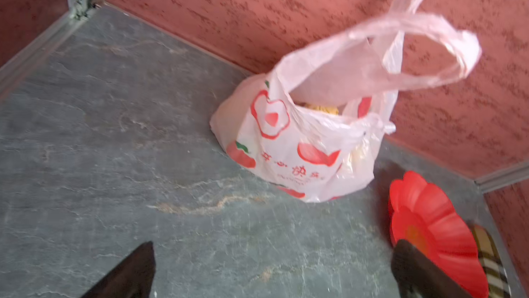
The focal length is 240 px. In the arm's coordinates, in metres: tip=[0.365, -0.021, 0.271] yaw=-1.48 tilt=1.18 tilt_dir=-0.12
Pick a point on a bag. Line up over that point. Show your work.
Bag: at (304, 145)
Where the gripper would land: (170, 296)
Error right in the picture: about 0.093 m
Error up in the picture: about 0.130 m
Picture right, in the arm's axes = (cos(yaw), sin(yaw)) = (cos(-1.48), sin(-1.48)) = (0.091, -0.996)
Picture up, in the arm's axes = (-sin(yaw), cos(yaw)) = (0.996, 0.091)
Move = error right * picture right + error up * picture up = 0.093 * (0.091, -0.996) + 0.130 * (0.996, 0.091) = (0.138, -0.081) m
New position = tip + move = (0.365, -0.021) + (0.138, -0.081) = (0.503, -0.102) m
Distance to move = sqrt(0.138^2 + (-0.081)^2) = 0.160 m
Lined up before the move (within 0.02 m)? 0.160 >= 0.02, so no
